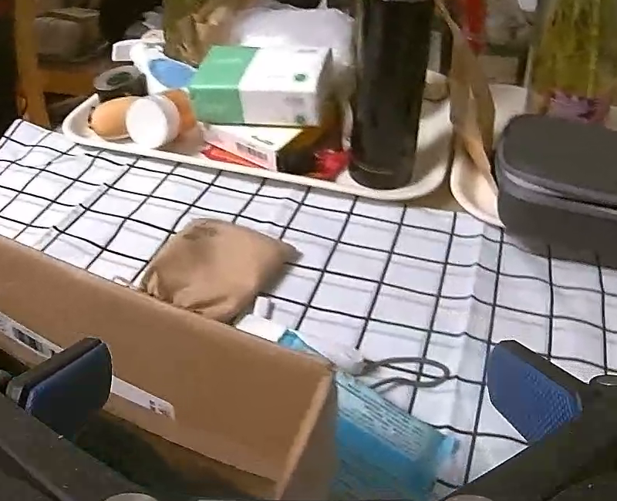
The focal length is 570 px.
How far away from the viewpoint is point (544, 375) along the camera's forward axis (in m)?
0.102

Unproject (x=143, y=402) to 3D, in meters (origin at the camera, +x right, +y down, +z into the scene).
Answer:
(-0.072, 0.068, 0.243)

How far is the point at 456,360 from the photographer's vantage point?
398 millimetres

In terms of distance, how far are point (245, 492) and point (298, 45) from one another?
502mm

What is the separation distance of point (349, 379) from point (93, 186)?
1.156ft

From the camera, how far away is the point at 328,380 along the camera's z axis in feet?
0.603

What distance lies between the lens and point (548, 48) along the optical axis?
1.902ft

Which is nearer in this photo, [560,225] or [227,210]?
[560,225]

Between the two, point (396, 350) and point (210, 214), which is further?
point (210, 214)

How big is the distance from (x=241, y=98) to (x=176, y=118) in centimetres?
7.4

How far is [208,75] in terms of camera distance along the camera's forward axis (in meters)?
0.565

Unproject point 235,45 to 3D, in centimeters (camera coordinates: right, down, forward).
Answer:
(-8.7, -24.2, 65.1)

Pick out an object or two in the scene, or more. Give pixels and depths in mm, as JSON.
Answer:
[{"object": "checked bench cloth", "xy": [388, 240], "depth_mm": 505}, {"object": "plump tan pouch", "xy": [218, 271], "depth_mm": 454}]

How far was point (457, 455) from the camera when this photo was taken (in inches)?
13.41

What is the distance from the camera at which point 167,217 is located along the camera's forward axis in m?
0.522

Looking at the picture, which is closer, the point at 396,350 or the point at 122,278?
the point at 396,350

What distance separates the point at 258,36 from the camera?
650 mm

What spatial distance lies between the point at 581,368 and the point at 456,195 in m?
0.211
